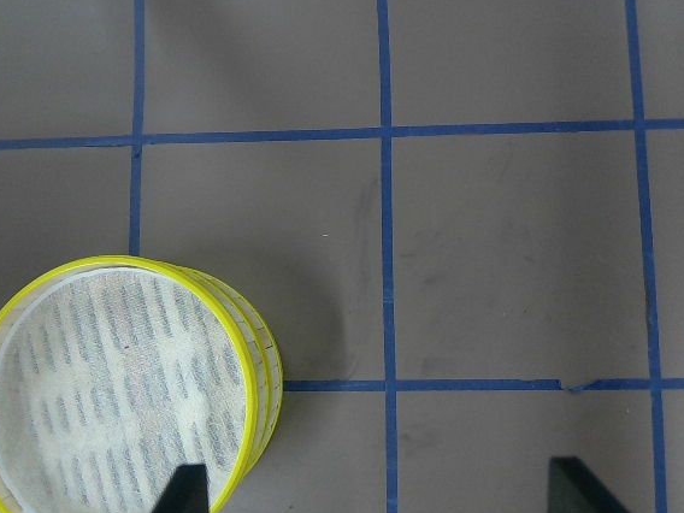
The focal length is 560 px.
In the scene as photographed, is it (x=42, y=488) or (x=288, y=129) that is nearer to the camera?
(x=42, y=488)

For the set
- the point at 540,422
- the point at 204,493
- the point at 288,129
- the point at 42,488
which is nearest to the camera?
the point at 204,493

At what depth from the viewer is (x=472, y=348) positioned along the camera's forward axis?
507 mm

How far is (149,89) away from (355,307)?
294mm

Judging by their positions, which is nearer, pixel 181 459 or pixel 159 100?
pixel 181 459

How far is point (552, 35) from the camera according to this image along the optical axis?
533 millimetres

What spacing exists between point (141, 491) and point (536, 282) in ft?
1.24

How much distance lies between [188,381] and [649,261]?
41.7 cm

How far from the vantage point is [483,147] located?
52.5 cm

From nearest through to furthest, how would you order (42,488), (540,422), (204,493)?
(204,493) → (42,488) → (540,422)

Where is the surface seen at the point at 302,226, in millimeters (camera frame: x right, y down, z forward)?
(-37, -28, 526)

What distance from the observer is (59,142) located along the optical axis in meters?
0.55

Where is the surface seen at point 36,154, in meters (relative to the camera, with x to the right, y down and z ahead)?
(-0.301, -0.100, 0.546)

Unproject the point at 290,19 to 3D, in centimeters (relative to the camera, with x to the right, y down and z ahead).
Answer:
(-5.0, -23.2, 54.7)

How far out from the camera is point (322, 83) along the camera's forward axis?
0.54 m

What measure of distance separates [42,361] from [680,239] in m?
0.56

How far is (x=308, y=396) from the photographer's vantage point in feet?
1.67

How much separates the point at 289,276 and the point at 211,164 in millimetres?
133

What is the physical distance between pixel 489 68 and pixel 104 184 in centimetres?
38.7

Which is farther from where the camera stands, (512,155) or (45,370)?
(512,155)

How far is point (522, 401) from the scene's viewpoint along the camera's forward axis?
501mm

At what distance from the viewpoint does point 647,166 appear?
516 millimetres

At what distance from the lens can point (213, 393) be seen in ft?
1.41
